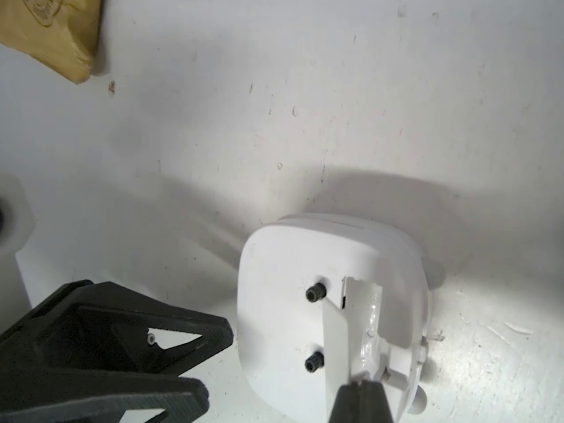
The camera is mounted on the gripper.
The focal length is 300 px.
<question>Which is at a greater distance from the camera, pixel (428, 185) or pixel (140, 127)? Answer in JSON.</question>
<answer>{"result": "pixel (140, 127)"}</answer>
<question>I want to know how far pixel (494, 55) is from the camera. Measure in cm. Answer in JSON.</question>
<answer>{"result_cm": 10.8}</answer>
<question>Pixel (135, 158) is how far from the camera? Measure in cm. Answer in JSON.</question>
<answer>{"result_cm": 26.1}</answer>
<question>At what distance from the camera does pixel (348, 247) appear? Measure in cm. Answer in JSON.</question>
<answer>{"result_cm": 11.5}</answer>
<question>I'd like to know the distance between pixel (486, 377) and pixel (494, 55). Measure in cm. Answer in JSON.</question>
<answer>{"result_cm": 13.0}</answer>
<question>How far does pixel (486, 377) lie from the point of view of this shot? Measure in cm. Answer in JSON.</question>
<answer>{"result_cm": 11.8}</answer>
<question>Pixel (549, 334) is how far from the camera? Measure in cm. Answer in JSON.</question>
<answer>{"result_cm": 10.2}</answer>
